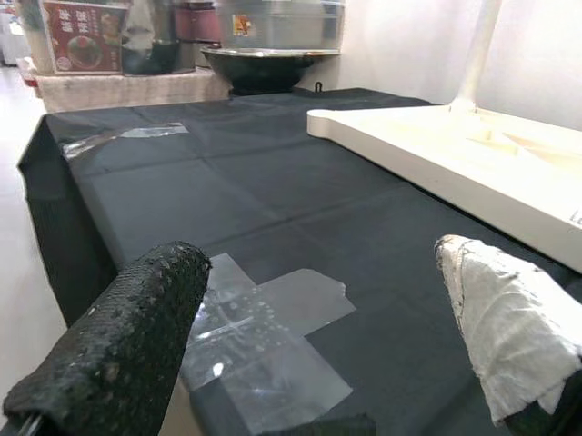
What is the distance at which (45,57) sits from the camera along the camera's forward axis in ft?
3.209

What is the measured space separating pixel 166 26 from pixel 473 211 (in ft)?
3.673

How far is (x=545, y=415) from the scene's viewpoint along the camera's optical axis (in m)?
0.061

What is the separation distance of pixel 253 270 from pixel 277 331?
0.063 metres

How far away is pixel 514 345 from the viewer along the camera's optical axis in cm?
6.7

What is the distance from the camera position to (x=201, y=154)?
19.02 inches

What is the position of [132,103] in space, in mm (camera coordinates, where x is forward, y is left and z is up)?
(1101, 490, 336)

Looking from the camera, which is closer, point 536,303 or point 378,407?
point 536,303

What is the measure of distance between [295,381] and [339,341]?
3.7 cm

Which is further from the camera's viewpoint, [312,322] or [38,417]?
[312,322]

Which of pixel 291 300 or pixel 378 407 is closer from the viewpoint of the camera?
pixel 378 407

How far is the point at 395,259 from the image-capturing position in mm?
293

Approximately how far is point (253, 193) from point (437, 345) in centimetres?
24.2

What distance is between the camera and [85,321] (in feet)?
0.217

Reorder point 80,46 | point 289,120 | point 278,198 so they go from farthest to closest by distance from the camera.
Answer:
point 80,46
point 289,120
point 278,198

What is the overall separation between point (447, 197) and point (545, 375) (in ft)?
1.185

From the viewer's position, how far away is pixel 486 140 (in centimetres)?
55.3

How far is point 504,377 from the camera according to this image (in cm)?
7.0

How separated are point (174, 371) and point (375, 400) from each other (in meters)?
0.132

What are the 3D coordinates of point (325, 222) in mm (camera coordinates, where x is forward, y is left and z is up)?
(342, -27, -6)

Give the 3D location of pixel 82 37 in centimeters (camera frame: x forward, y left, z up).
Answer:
(99.3, 57.8, 48.0)

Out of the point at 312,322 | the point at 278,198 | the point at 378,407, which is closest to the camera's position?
the point at 378,407

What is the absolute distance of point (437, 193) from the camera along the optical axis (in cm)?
41.0
